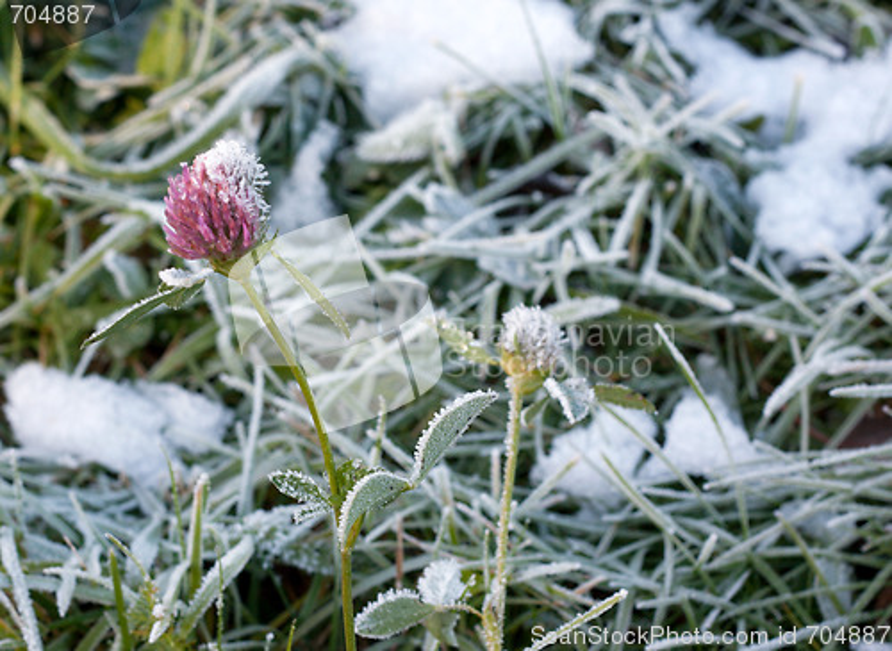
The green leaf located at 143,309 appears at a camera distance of 24.1 cm.
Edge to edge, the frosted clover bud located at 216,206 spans 2.1 cm.
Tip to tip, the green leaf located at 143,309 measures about 2.7 cm.
